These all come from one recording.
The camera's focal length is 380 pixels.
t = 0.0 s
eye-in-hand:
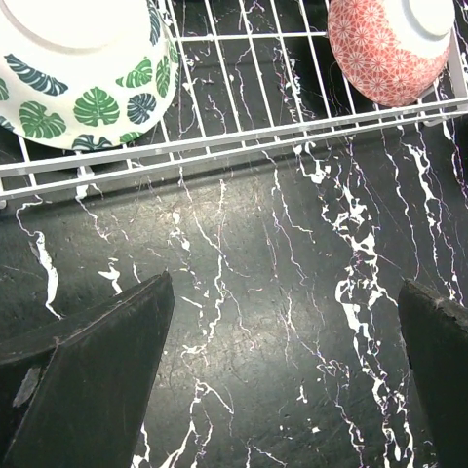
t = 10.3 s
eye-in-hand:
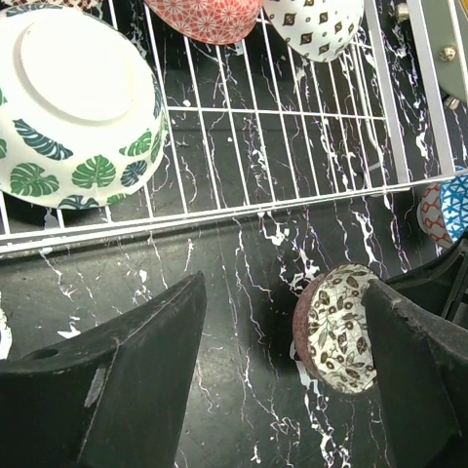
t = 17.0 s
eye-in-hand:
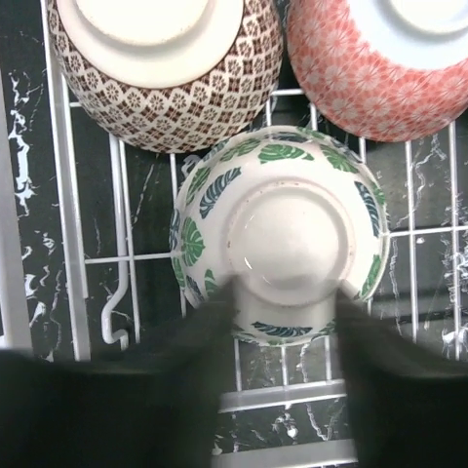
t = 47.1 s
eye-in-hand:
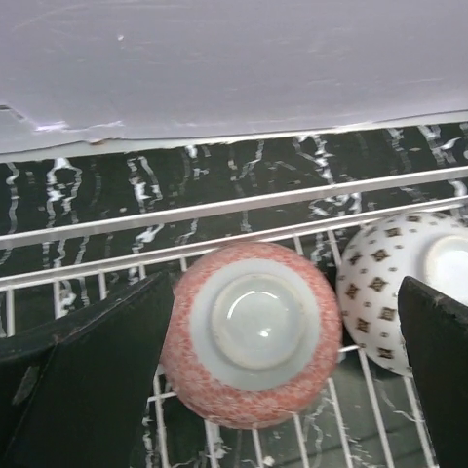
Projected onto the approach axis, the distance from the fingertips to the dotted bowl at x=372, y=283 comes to 49 mm.
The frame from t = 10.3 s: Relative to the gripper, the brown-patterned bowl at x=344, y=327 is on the right.
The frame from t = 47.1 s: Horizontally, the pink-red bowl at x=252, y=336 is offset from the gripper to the left.
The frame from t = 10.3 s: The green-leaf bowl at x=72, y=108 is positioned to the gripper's left.
